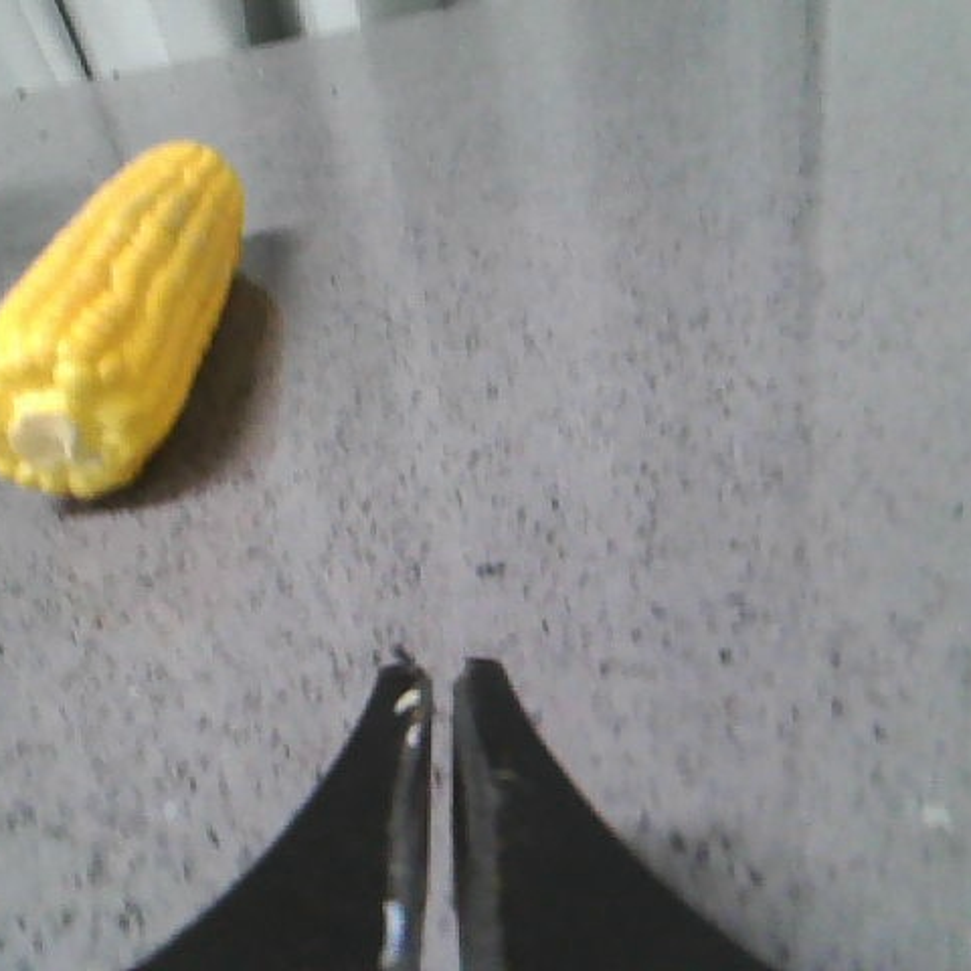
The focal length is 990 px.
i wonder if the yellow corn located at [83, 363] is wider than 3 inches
nope
